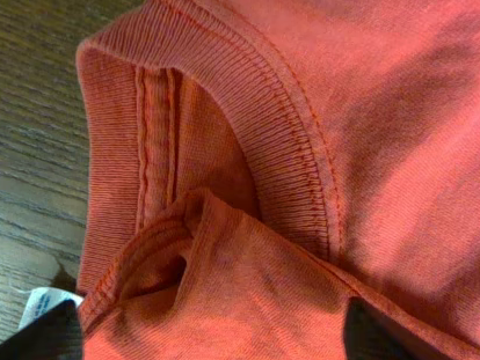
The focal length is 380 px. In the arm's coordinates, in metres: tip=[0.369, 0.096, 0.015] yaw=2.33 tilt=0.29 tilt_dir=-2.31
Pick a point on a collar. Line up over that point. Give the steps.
Collar: pixel (273, 127)
Spot straight below the gripper: (213, 304)
Offset right in the image ≈ 0.016 m
Offset up in the image ≈ 0.048 m
Image right, in the arm's axes = (cos(yaw), sin(yaw)) = (cos(2.33), sin(2.33)) = (-0.688, 0.725)
Image up, in the arm's axes = (-sin(yaw), cos(yaw)) = (-0.725, -0.688)
Move = offset right · image right + offset up · image up = 0.016 · (-0.688, 0.725) + 0.048 · (-0.725, -0.688) = (-0.046, -0.021) m
Goal = tip + move = (0.369, 0.096) + (-0.046, -0.021) = (0.323, 0.075) m
Length of the move = √((-0.046)² + (-0.021)²) = 0.051 m
Lined up to begin with (within 0.02 m)? 0.051 ≥ 0.02, so no
